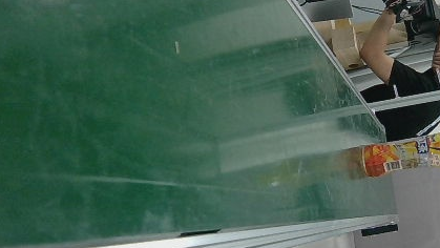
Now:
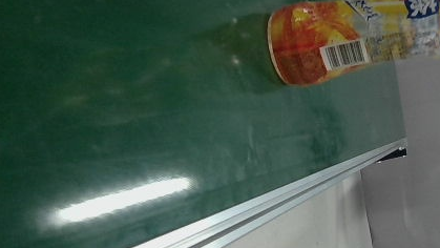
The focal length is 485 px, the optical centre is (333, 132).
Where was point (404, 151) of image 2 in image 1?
[396, 227]
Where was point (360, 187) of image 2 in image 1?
out of view
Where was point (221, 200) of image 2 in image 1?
[297, 215]
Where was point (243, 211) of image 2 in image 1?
[305, 226]
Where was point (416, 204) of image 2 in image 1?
out of view
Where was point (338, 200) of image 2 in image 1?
out of view
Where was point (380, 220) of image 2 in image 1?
out of view
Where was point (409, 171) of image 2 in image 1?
out of view
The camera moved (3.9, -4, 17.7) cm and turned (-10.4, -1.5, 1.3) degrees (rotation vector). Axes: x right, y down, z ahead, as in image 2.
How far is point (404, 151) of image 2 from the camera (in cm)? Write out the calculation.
Same point in image 1: (396, 227)
Lens distortion: small
Without the rotation = (396, 227) rotated by (10.4, 1.5, -1.3) degrees = (409, 136)
Disparity in y = 136 - 151 = -15 px
Pixels from centre = 136 - 132 = 4 px
Depth = (focal length × move down - pixels from centre × move ahead) / disparity = (485 × (-4) - 4 × 17.7) / (-15) = (-1940 - 70.8) / (-15) = -2010.8 / (-15) = 134.1 cm
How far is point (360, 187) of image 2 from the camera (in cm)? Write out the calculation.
Same point in image 1: out of view, so can't triangulate
Depth ≈ 159.7 cm
